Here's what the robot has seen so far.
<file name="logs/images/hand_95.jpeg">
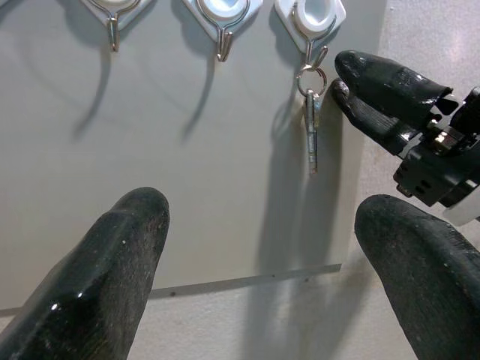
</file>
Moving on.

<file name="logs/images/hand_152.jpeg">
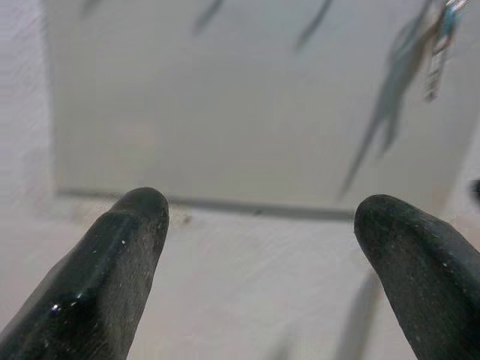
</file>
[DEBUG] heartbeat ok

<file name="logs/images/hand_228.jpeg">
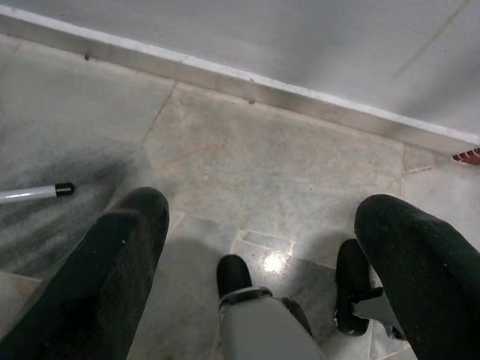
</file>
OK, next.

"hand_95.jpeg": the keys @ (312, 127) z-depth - 0.228 metres
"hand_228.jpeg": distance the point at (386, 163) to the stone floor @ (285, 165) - 0.241 metres
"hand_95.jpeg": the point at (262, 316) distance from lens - 0.275 metres
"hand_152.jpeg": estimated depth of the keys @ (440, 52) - 0.206 metres
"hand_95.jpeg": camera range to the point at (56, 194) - 0.191 metres
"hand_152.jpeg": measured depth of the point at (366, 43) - 0.200 metres
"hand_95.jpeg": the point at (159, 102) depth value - 0.194 metres
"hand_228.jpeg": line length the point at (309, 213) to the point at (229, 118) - 0.282 metres
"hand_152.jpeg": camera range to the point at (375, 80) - 0.209 metres
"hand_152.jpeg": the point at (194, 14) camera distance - 0.185 metres
